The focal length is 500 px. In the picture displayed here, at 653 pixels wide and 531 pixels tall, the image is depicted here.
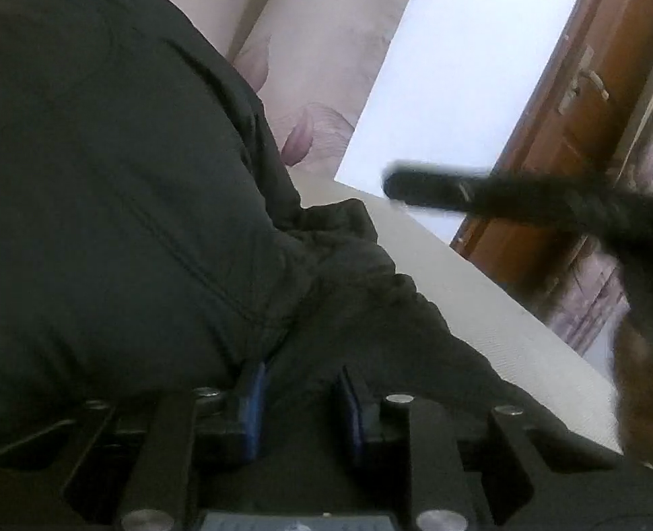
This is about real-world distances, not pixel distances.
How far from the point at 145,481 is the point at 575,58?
1111 millimetres

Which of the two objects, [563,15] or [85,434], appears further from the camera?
[563,15]

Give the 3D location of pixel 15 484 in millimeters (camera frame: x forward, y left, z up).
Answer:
(59, 46, -33)

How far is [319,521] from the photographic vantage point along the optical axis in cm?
6.1

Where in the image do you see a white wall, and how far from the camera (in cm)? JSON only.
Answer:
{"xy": [471, 9], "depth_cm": 73.7}

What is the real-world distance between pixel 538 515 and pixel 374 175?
801 mm

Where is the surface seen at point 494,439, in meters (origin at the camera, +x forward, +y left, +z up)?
(0.088, -0.032, -0.033)

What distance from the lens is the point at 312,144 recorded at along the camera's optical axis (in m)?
0.697

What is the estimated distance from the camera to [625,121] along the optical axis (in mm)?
1131

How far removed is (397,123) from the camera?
0.802 metres

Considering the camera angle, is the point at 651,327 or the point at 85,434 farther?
the point at 651,327

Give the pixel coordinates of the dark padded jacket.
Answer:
(46, 184)

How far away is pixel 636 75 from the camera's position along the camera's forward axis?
1046 millimetres

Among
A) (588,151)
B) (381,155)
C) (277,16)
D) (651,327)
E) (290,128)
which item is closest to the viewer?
(651,327)

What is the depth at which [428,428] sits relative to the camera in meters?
0.088

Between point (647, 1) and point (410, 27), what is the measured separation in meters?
0.769

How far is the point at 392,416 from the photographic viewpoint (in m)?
0.101

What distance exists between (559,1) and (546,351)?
693 mm

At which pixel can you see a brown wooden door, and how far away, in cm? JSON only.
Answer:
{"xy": [619, 77], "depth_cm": 101.6}

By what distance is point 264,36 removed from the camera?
21.80 inches
